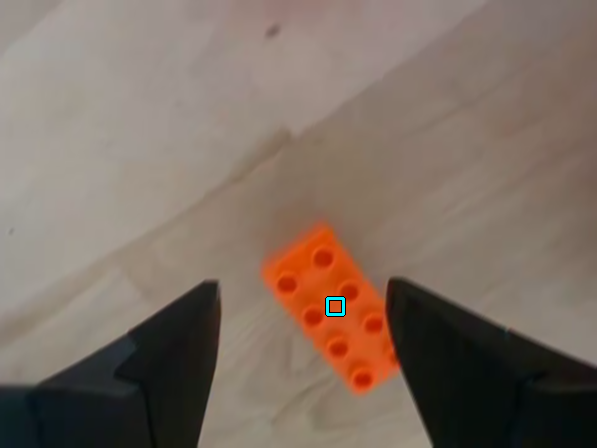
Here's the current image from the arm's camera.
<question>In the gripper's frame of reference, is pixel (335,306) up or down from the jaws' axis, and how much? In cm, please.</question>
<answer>down by 2.4 centimetres</answer>
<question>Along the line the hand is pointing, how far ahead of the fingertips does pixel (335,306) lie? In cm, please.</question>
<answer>3.5 centimetres</answer>
